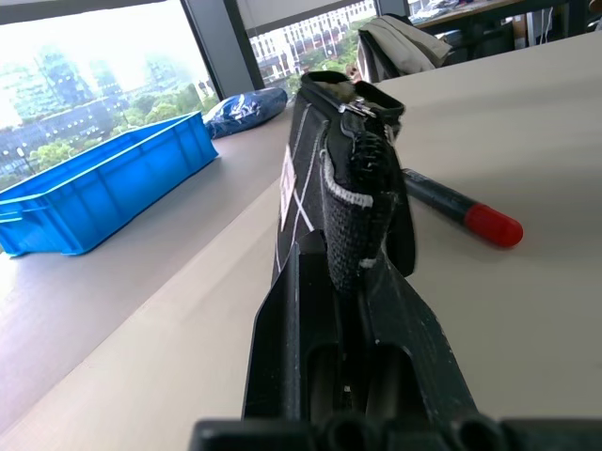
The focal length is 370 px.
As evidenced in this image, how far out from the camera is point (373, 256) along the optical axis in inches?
2.62

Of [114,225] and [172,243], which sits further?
[114,225]

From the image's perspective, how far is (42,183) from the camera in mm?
545

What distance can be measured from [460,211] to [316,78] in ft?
0.41

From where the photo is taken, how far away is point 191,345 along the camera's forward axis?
21.9 cm

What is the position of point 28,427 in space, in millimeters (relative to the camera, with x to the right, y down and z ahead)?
(-148, 110, 200)

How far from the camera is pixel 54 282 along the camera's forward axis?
37.7 cm

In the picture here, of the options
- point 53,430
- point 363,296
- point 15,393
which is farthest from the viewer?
point 15,393

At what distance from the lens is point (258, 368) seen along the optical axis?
0.06m

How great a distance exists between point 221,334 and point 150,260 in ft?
0.52

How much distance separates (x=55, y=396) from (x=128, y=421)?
0.220 feet

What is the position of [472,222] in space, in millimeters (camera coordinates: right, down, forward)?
(101, -3, 219)

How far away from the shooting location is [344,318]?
6.7 cm

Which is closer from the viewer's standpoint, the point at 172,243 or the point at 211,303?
the point at 211,303

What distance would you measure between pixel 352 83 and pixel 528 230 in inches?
5.61

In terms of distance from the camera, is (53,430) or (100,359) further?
(100,359)

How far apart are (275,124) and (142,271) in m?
0.45

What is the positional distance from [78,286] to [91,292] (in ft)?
0.12

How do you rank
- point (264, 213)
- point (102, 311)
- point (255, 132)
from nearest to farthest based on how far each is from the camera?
1. point (102, 311)
2. point (264, 213)
3. point (255, 132)

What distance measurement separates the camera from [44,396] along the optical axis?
0.22 meters

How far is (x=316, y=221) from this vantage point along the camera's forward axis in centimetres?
12.1

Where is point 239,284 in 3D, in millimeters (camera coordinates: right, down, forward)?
(-43, 40, 260)

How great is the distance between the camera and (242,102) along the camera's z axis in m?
0.72
